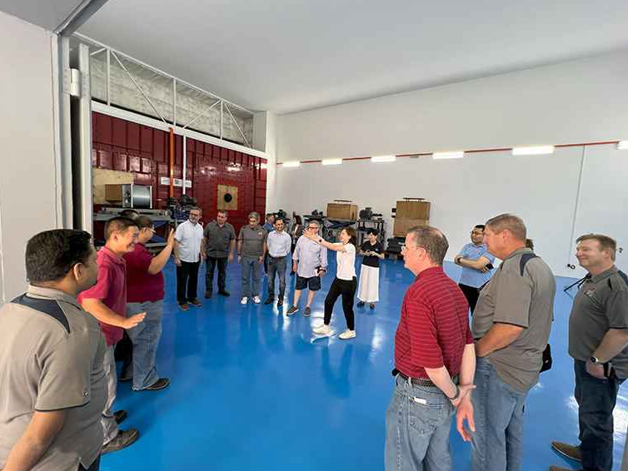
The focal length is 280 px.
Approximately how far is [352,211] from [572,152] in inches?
305

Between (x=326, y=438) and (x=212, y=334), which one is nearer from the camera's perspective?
(x=326, y=438)

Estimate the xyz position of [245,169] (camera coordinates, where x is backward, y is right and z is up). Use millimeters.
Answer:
(-14018, -3378, 3265)

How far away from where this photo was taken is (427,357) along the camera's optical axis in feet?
4.78

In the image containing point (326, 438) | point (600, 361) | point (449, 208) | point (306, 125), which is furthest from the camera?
point (306, 125)

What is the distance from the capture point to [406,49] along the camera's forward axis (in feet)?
27.9

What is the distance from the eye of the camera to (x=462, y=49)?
27.6 ft

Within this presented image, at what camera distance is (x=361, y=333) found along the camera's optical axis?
473 centimetres

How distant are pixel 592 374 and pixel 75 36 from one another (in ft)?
43.7

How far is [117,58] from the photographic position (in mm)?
9725

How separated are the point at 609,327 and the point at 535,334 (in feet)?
2.74

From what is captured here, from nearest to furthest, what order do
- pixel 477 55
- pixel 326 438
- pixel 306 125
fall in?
pixel 326 438
pixel 477 55
pixel 306 125

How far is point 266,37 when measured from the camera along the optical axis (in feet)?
27.0

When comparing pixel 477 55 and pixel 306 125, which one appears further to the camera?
pixel 306 125

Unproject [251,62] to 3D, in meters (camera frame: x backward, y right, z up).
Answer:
(-9.72, -2.12, 5.92)

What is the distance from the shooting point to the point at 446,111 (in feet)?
36.1

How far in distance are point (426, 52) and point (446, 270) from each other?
6912 mm

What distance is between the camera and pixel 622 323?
2.00m

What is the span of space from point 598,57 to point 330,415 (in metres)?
12.7

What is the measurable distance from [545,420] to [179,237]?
5.75 m

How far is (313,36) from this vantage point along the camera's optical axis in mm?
8074

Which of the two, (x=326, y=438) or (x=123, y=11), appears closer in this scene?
(x=326, y=438)

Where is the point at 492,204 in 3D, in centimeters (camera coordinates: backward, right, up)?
(-1039, 656, 115)
